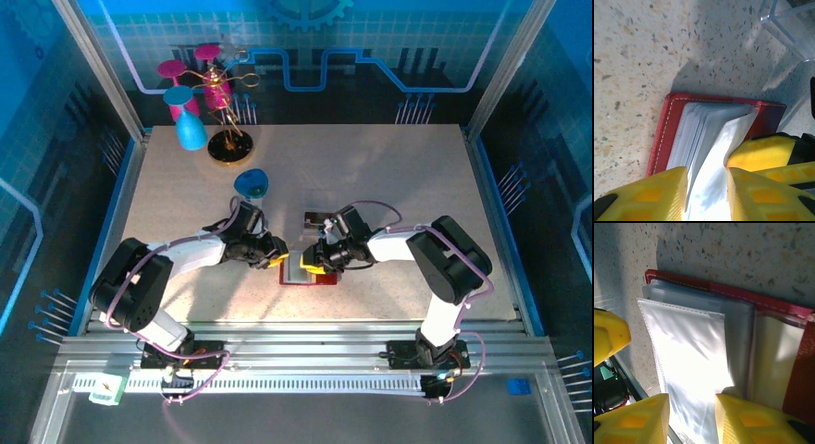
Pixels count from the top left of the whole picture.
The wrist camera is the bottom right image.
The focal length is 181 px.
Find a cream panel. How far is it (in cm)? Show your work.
Position in the image: (772, 356)
Opposite edges: (752, 356), (792, 368)
Size in pixels = sqrt((792 - 752)^2 + (368 - 356)^2) = 42 px
Physical size ≈ 1.5 cm
Depth = focal length * physical size / size in pixels = 181 * 1.5 / 42 = 6.5 cm
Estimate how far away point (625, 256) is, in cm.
15.7
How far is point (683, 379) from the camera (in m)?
0.109
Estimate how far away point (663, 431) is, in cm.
7.5
